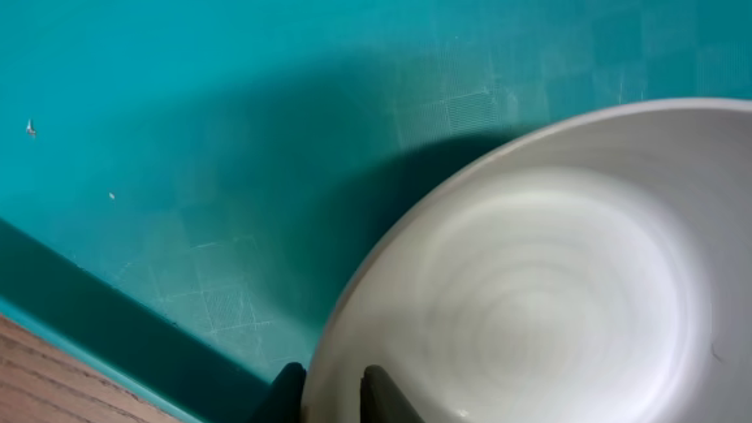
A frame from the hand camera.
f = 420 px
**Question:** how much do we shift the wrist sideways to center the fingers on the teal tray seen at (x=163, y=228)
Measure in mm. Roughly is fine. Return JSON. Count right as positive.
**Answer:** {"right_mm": -47}

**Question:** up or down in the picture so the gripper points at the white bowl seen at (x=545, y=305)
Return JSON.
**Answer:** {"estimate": "up"}

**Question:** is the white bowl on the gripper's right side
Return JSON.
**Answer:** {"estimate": true}

